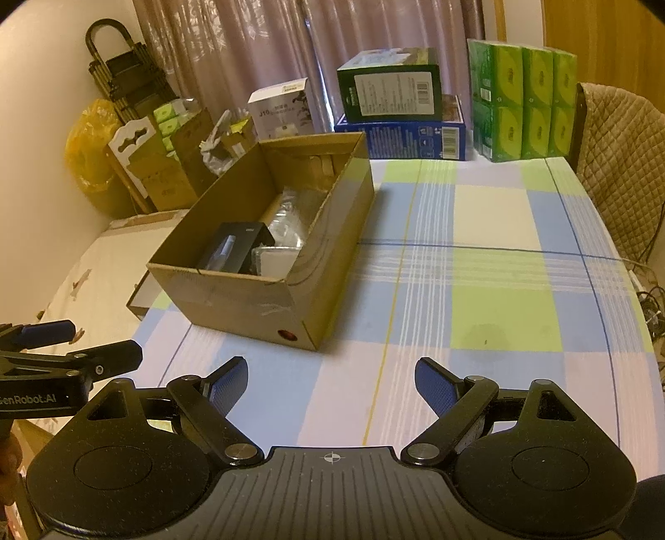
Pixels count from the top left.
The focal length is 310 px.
In this photo, of the point at column 268, row 281 and the point at column 119, row 111, the one closer to the camera is the point at column 268, row 281.
The point at column 222, row 528 has a depth from the camera of 36 millimeters.
Measured from the camera, the point at column 222, row 44 is 1268 millimeters away.
The picture puts the point at column 188, row 174 at a depth of 1167 millimeters.
When the point at column 313, row 169 and the point at column 122, row 239 are compared by camera distance, the farther is the point at column 122, row 239.
